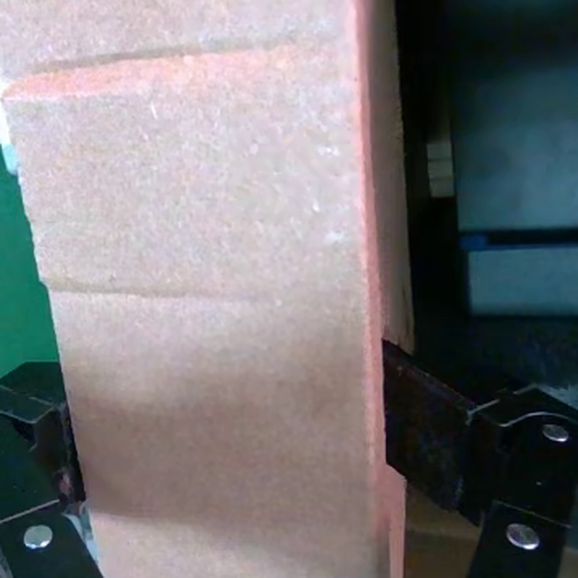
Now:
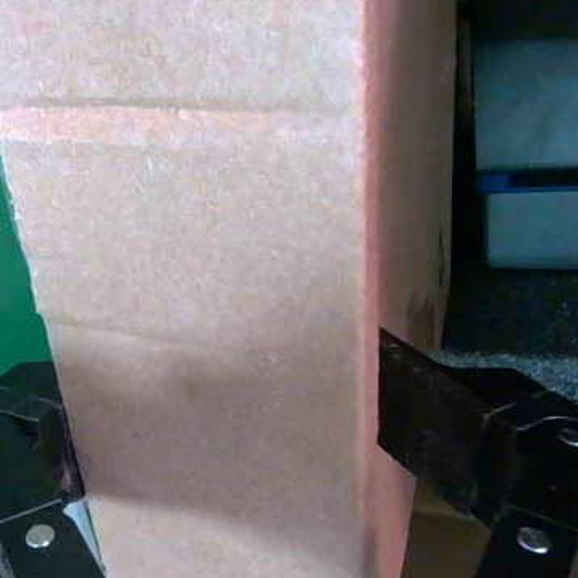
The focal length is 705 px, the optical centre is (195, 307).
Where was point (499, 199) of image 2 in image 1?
[478, 255]
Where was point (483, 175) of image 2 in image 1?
[464, 235]
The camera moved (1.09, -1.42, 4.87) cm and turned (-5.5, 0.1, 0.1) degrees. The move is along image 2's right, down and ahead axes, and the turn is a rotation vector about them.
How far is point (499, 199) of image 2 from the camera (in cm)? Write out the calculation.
In image 1: (478, 255)
Lens distortion: small
Corrected for the turn = (478, 255) rotated by (5.5, -0.1, -0.1) degrees = (480, 186)
Disparity in x = 480 - 499 = -19 px
Pixels from centre = 480 - 195 = 285 px
Depth = (focal length * move right - pixels from centre * move ahead) / disparity = (705 * 1.09 - 285 * 4.87) / (-19) = (768.45 - 1387.95) / (-19) = -619.5 / (-19) = 32.6 cm
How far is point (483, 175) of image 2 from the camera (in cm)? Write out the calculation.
In image 1: (464, 235)
Lens distortion: small
Corrected for the turn = (464, 235) rotated by (5.5, -0.1, -0.1) degrees = (466, 165)
Disparity in x = 466 - 483 = -17 px
Pixels from centre = 466 - 195 = 271 px
Depth = (focal length * move right - pixels from centre * move ahead) / disparity = (705 * 1.09 - 271 * 4.87) / (-17) = (768.45 - 1319.77) / (-17) = -551.32 / (-17) = 32.4 cm
